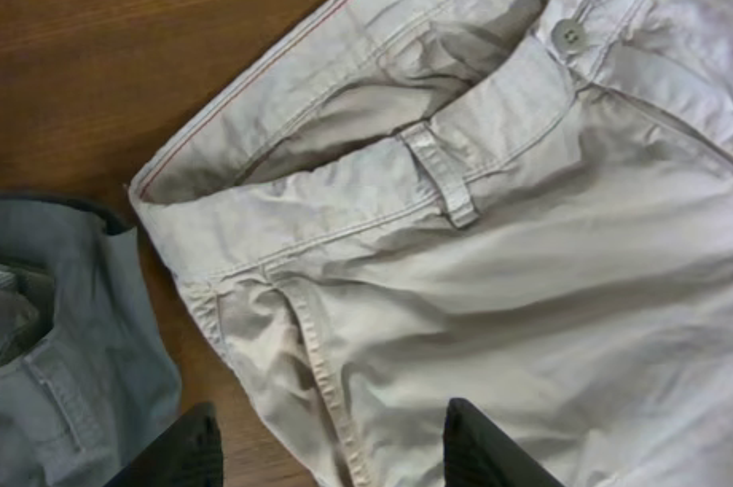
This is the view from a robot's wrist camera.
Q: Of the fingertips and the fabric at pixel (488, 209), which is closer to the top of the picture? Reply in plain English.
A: The fabric at pixel (488, 209) is nearer the top of the picture than the fingertips.
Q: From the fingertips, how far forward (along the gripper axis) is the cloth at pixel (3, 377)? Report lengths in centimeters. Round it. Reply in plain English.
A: 7 cm ahead.
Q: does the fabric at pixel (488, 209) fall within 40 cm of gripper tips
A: yep
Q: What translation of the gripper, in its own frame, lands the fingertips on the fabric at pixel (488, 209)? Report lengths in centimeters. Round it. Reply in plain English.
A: It's 8 cm to the right, 3 cm down and 17 cm forward.
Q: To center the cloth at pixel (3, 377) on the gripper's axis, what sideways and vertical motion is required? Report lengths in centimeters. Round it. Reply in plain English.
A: In the tool frame, pointing the fingers straight at the cloth at pixel (3, 377) calls for a shift of 12 cm to the left and 5 cm down.
